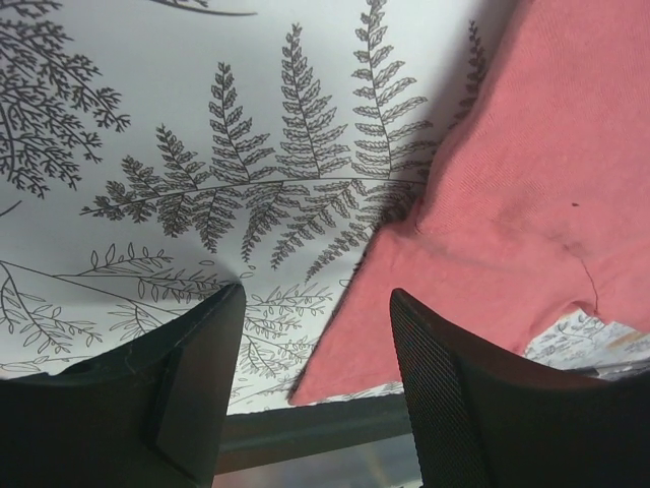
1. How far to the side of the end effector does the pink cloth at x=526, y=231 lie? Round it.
9cm right
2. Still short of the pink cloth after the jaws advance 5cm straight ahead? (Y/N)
N
